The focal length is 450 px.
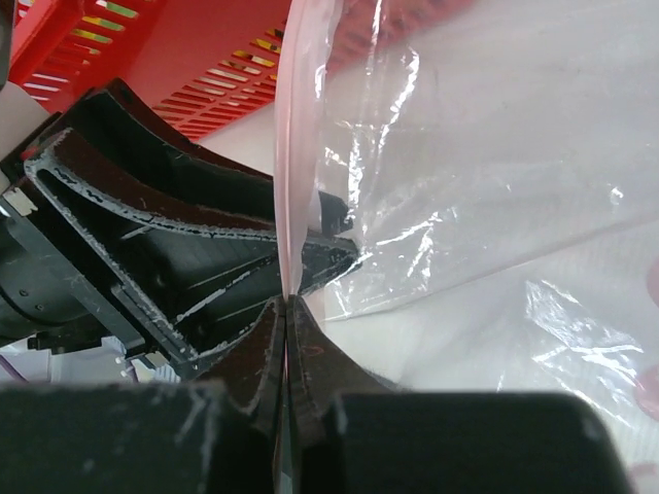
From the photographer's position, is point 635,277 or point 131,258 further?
point 635,277

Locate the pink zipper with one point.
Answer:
(296,154)

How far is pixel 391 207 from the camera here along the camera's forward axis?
0.351 meters

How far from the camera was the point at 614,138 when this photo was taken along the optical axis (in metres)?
0.272

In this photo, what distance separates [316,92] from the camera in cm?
16.2

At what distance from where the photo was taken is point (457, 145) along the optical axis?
325 millimetres

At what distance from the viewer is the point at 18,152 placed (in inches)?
5.69

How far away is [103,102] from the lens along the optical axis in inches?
6.63

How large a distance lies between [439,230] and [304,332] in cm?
24.4

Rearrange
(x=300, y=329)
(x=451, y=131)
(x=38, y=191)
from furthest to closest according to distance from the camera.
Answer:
(x=451, y=131) → (x=38, y=191) → (x=300, y=329)

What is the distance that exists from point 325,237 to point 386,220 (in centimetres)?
17.7

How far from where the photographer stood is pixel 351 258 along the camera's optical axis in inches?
7.27

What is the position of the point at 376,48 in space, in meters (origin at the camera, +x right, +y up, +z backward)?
(0.036, 0.161, -0.361)

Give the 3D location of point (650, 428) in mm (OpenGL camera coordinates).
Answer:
(178, -102, -263)

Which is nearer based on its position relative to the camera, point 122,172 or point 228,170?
point 122,172

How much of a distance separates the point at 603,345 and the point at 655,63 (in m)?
0.161

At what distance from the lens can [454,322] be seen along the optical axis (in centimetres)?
32.6

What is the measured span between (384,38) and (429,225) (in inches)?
6.10
